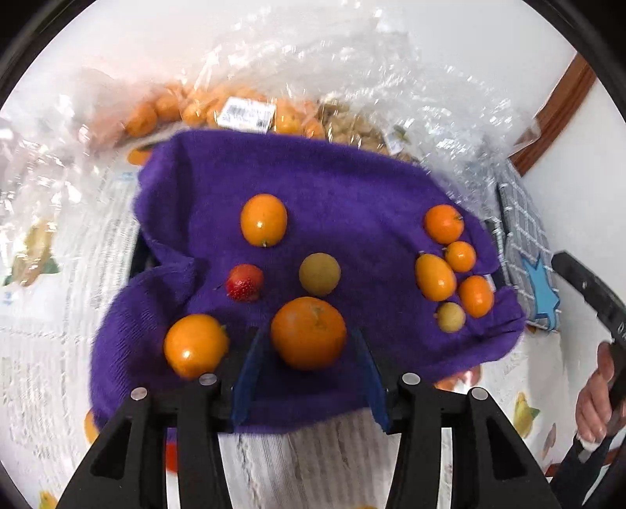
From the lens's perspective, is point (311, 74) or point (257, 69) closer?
point (257, 69)

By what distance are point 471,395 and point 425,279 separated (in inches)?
5.15

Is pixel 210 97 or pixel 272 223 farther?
pixel 210 97

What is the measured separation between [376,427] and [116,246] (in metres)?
0.228

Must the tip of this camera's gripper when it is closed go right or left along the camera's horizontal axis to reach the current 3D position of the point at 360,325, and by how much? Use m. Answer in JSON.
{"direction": "right", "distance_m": 0.036}

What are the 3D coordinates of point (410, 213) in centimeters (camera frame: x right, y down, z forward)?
(11.0, -6.2, 23.9)

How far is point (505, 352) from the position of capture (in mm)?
181

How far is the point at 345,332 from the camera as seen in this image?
13.1cm

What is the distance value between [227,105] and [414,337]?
29.1 cm

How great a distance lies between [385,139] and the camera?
0.244 m

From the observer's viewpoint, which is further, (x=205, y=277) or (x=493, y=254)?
(x=493, y=254)

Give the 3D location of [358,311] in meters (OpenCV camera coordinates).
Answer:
(0.035, 0.028, 0.167)

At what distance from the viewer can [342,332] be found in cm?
12.7

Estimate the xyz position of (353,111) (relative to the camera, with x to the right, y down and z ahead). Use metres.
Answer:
(0.054, -0.194, 0.240)

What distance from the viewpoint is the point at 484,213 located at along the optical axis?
236 millimetres

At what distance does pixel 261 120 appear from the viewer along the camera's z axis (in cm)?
21.3

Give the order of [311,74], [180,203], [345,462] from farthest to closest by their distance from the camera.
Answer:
[311,74] > [180,203] > [345,462]

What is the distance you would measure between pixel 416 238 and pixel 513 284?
0.546 ft

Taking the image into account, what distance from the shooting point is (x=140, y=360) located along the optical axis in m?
0.090

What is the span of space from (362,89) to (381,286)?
243 millimetres

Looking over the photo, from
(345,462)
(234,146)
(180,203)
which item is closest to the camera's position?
(345,462)

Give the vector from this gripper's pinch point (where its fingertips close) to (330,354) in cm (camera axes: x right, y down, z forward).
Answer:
(1.1, 0.8, -1.0)

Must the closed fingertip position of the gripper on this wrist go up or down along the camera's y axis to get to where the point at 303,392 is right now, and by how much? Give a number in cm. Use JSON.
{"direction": "down", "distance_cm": 3.8}

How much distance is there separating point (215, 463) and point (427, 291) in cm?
18.6

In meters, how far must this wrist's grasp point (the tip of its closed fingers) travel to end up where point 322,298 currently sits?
0.038

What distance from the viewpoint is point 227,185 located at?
0.181 meters

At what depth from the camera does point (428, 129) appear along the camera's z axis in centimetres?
23.8
